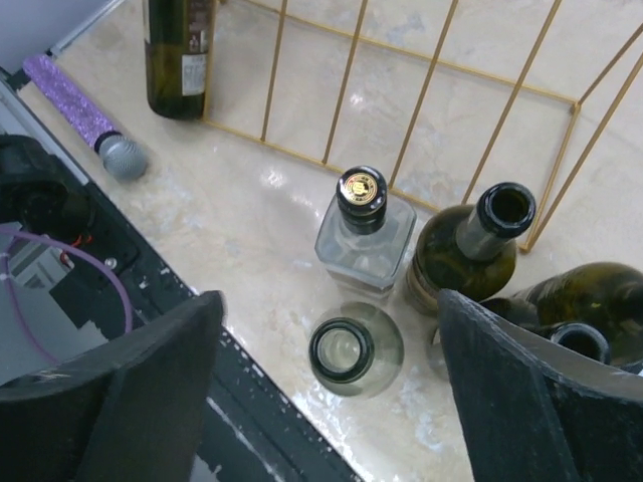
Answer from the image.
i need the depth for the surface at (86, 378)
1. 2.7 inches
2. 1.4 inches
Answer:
1
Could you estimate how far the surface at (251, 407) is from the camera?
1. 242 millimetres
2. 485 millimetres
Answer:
2
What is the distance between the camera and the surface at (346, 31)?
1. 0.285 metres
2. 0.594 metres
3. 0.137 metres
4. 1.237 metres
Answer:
2
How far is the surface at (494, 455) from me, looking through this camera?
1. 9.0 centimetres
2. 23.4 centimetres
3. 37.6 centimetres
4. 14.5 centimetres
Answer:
1
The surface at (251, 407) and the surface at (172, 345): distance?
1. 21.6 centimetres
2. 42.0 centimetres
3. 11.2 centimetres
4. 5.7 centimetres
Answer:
2
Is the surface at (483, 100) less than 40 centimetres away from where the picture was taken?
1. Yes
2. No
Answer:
2
